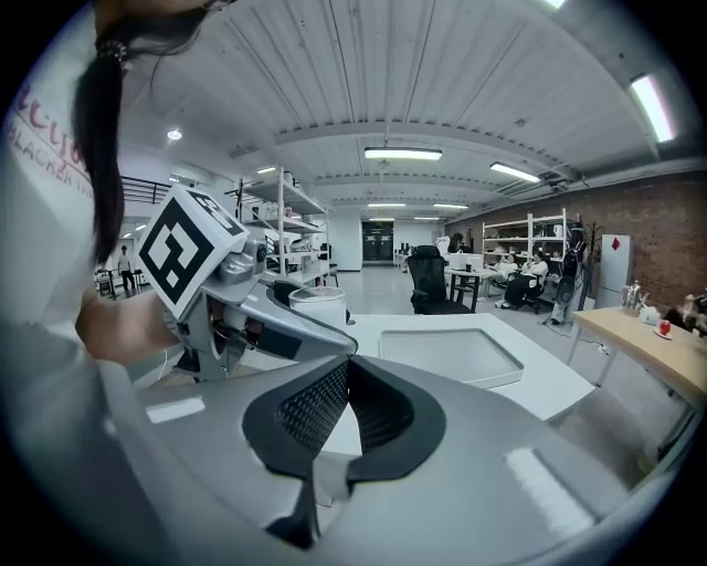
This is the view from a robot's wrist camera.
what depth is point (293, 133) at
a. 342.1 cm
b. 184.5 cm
b
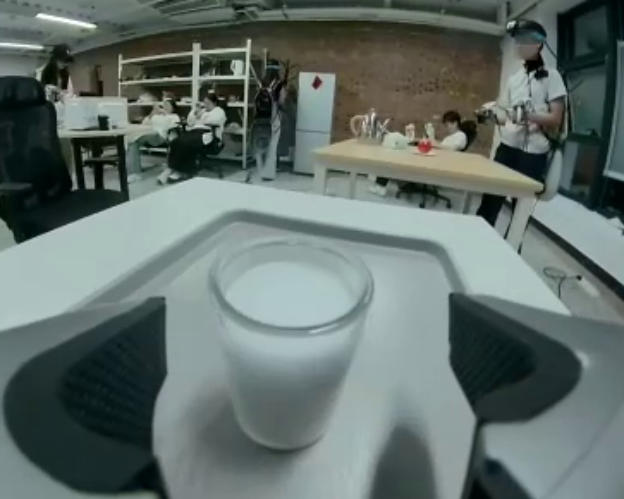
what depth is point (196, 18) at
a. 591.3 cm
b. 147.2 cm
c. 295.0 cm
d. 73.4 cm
c
